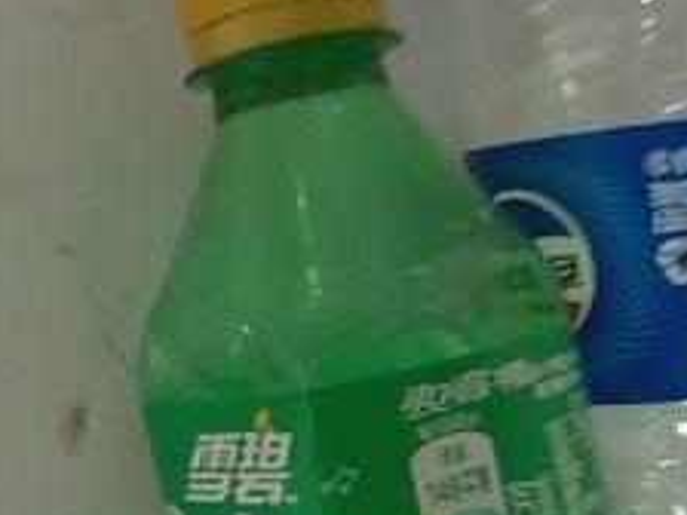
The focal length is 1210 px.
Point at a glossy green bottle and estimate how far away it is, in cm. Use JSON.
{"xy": [369, 470], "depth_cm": 14.1}
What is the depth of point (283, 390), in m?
0.145
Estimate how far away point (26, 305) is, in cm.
18.2
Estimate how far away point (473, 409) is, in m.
0.146
